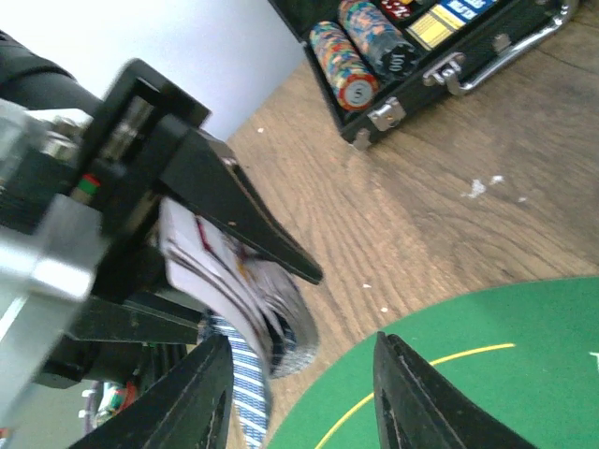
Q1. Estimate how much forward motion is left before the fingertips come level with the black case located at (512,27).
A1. Looks like 10.1 inches.

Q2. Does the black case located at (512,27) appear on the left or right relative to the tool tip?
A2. Should be right.

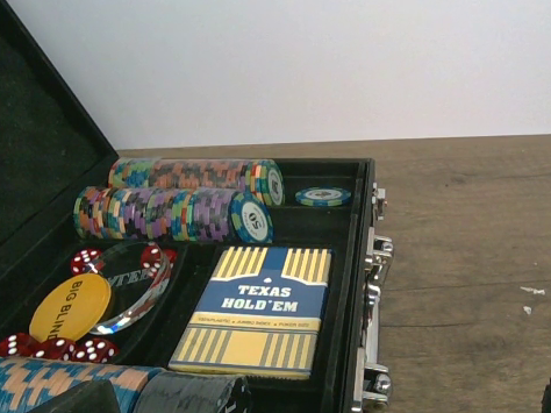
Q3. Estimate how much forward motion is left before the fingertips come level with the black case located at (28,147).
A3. Looks like 9.1 inches.

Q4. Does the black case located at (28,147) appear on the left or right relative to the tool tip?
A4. Should be left.

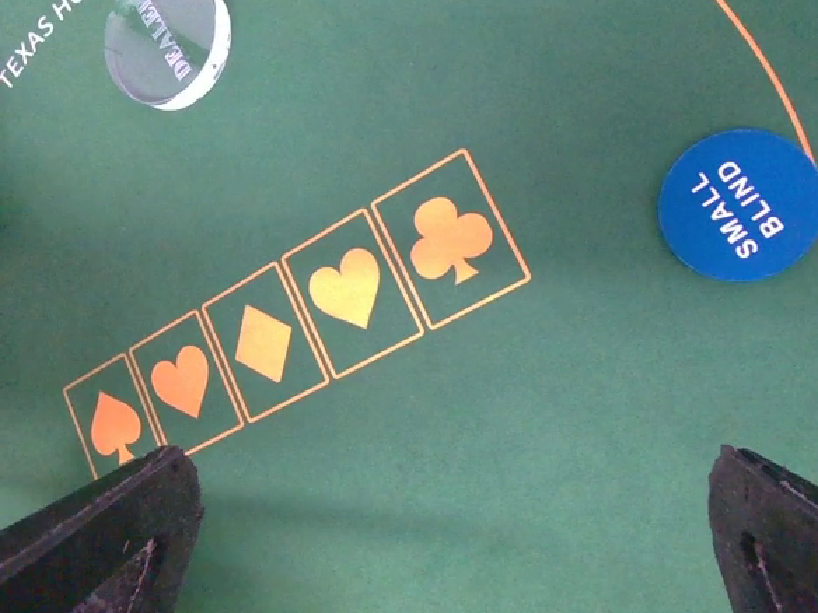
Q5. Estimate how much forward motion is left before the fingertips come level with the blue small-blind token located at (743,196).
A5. Looks like 3.9 inches.

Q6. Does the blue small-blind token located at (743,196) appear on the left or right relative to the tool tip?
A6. Should be right.

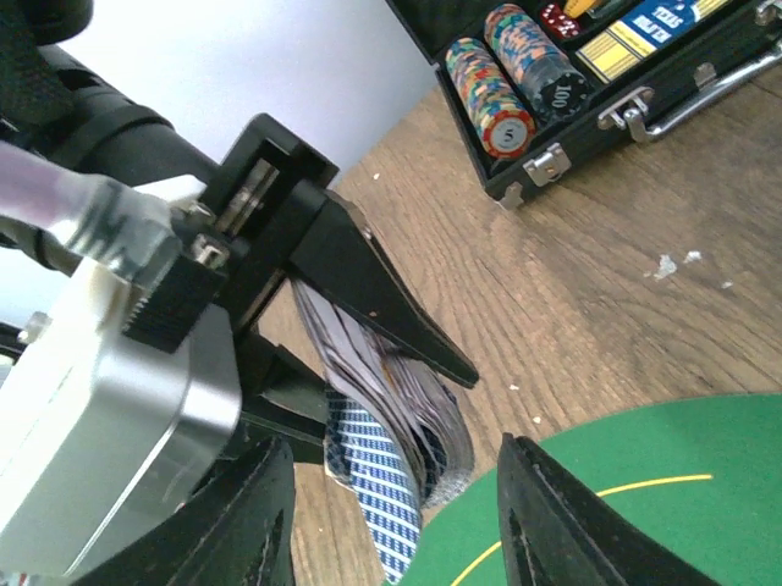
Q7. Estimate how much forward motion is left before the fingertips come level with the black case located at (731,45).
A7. Looks like 9.7 inches.

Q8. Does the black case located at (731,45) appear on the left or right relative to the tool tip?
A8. Should be right.

